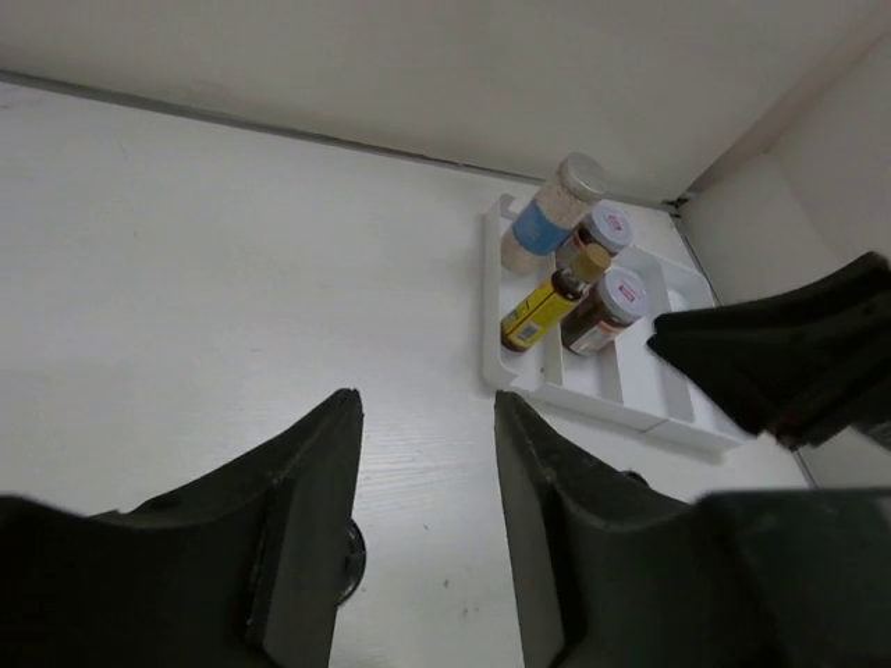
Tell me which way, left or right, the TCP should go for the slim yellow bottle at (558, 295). right
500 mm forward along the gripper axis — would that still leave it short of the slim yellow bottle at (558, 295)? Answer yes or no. no
